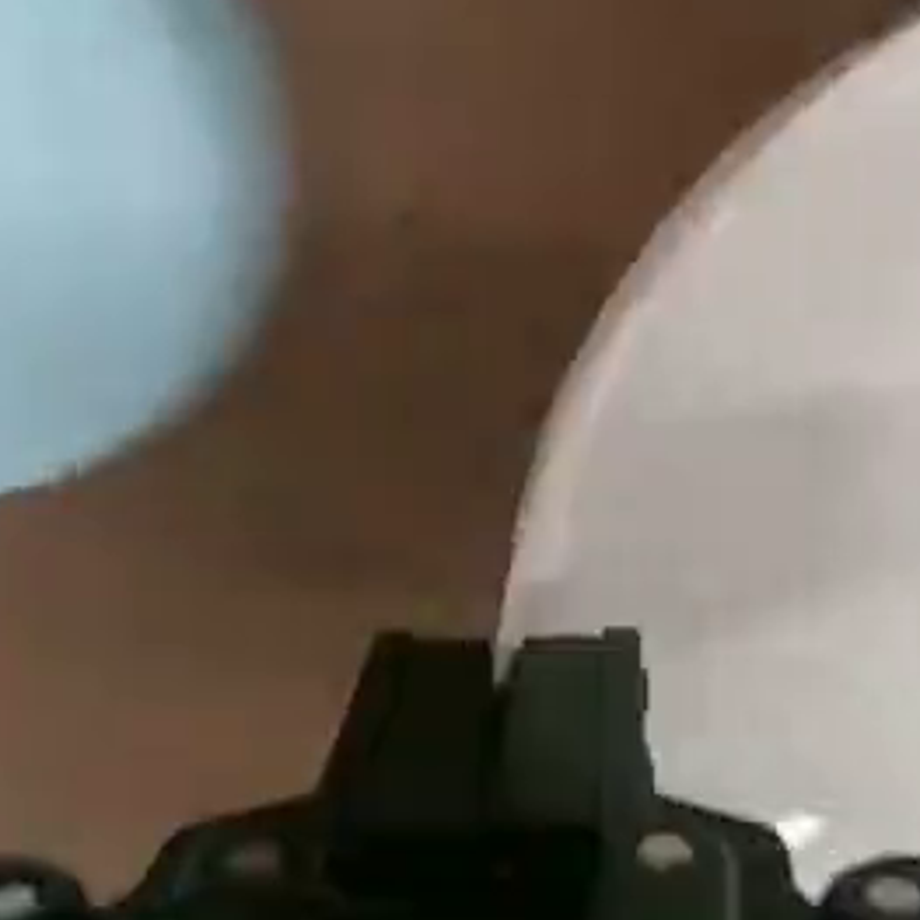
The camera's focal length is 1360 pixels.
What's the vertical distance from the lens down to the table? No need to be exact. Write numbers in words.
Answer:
Twenty-seven centimetres.
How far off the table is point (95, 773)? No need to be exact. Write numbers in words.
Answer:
Zero centimetres.
